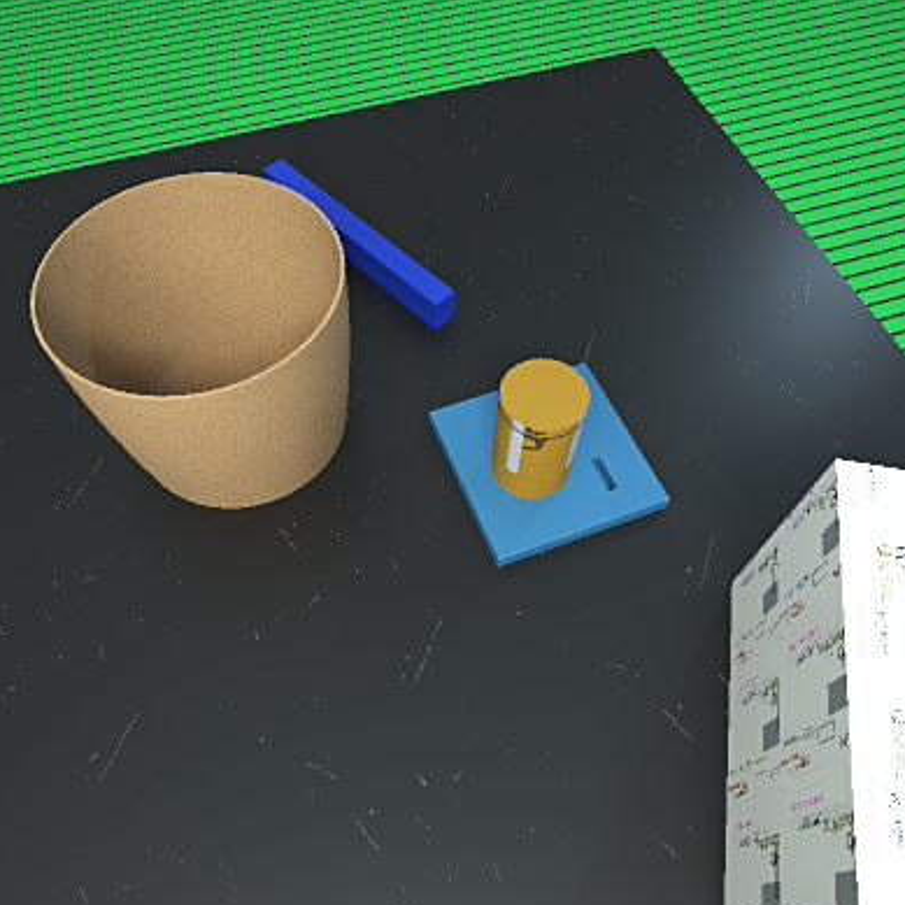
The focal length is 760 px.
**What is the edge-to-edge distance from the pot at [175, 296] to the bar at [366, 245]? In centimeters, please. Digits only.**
6.7

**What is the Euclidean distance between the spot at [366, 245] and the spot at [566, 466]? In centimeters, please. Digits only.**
21.4

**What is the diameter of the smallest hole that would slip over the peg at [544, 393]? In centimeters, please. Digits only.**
4.5

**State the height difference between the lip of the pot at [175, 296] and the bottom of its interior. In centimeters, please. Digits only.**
11.1

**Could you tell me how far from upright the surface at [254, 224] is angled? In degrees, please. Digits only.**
3

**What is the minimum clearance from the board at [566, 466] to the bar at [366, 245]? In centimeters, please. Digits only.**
6.6

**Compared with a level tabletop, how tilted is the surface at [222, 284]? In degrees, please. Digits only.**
83

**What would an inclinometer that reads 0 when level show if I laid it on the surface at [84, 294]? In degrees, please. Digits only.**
86

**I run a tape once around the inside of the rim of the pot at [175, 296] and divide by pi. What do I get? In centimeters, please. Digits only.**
14.5

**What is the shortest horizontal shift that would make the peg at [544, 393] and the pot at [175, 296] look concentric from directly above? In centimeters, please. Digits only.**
17.7

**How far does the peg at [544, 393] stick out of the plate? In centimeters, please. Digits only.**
6.6

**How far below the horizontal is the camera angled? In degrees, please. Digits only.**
57

